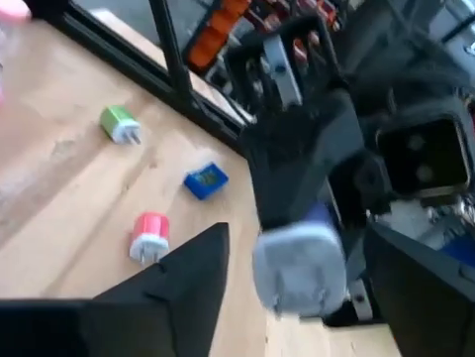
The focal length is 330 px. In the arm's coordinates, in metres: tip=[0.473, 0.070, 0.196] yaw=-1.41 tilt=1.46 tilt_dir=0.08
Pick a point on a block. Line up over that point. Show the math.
Block: pixel (295, 267)
Spot straight below the gripper: (300, 237)
Error right in the image ~ 0.002 m
Error up in the image ~ -0.007 m
Image right, in the arm's axes = (cos(yaw), sin(yaw)) = (cos(-1.41), sin(-1.41)) = (0.160, -0.987)
Image up, in the arm's axes = (-sin(yaw), cos(yaw)) = (0.987, 0.160)
Move = error right * image right + error up * image up = 0.002 * (0.160, -0.987) + (-0.007) * (0.987, 0.160) = (-0.007, -0.003) m
Goal = tip + move = (0.473, 0.070) + (-0.007, -0.003) = (0.466, 0.067) m
Length of the move = sqrt((-0.007)**2 + (-0.003)**2) = 0.008 m
Lined up before the move (within 0.02 m)? 0.008 < 0.02, so yes
